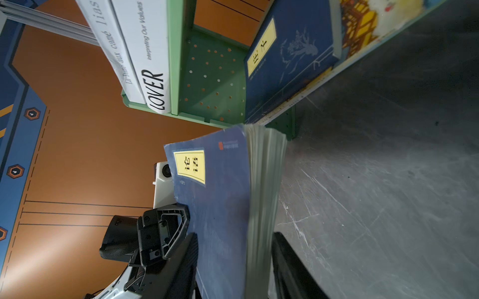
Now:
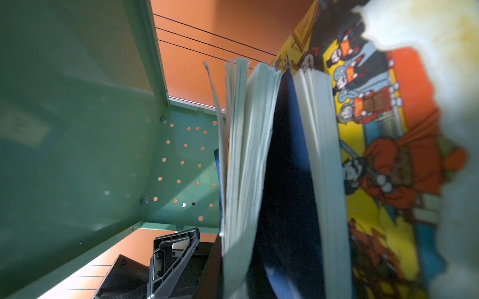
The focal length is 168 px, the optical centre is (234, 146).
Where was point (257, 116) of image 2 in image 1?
out of view
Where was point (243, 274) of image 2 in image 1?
moved
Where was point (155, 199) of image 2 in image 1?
[186, 99]
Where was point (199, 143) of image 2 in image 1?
[218, 63]
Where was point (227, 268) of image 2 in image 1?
moved
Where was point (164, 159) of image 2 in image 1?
[191, 71]
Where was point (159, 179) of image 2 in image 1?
[188, 85]
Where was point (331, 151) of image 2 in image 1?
out of view
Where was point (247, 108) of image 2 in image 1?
out of view
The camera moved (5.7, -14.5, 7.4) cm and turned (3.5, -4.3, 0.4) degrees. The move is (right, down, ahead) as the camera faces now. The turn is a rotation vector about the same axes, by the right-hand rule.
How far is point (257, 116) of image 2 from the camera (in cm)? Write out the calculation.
In image 1: out of view, so can't triangulate
Depth by eye ≈ 7.9 cm
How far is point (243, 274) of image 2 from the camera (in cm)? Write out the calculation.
In image 1: it moved, so can't triangulate
Depth by eye ≈ 6.9 cm
